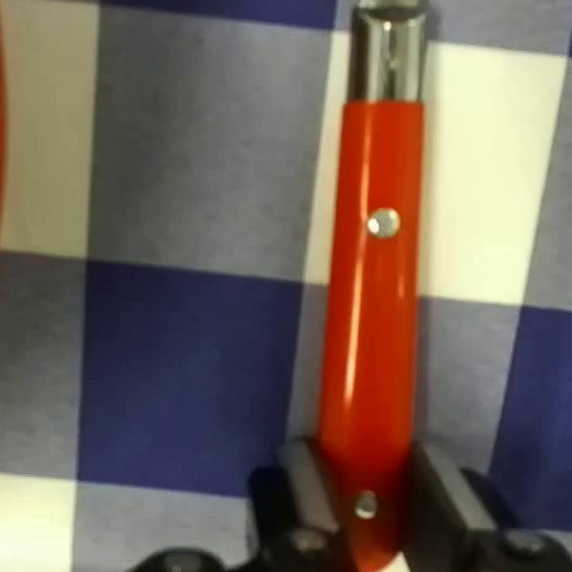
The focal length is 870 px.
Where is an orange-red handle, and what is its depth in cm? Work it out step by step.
Position in the image: (377, 310)
Edge pixels: (326, 332), (416, 339)
Size in the image = sqrt((416 - 326)^2 + (339 - 332)^2) = 90 px
Actual size: about 1.6 cm
Depth = focal length * actual size / size in the image = 870 * 1.6 / 90 = 15.5 cm
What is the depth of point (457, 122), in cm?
15.2
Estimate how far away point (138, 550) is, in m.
0.175
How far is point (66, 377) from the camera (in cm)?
16.6
